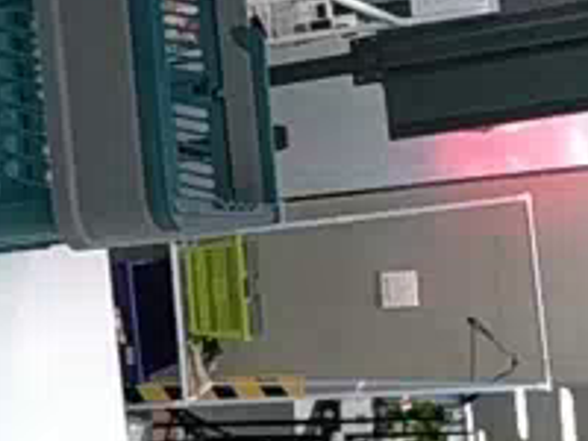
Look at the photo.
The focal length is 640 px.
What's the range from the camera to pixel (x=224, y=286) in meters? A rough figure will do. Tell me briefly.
It's roughly 2.0 m from the lens.
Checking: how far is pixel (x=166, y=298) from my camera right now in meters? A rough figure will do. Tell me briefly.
Somewhere near 2.1 m.
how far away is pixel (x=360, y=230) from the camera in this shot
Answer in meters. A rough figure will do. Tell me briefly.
Pixel (x=360, y=230) sits about 2.3 m away.
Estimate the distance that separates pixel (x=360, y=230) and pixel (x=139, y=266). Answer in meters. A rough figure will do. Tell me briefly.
Around 0.8 m.
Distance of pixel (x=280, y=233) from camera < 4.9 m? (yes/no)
Yes
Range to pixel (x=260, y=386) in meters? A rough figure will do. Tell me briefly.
Around 2.3 m.
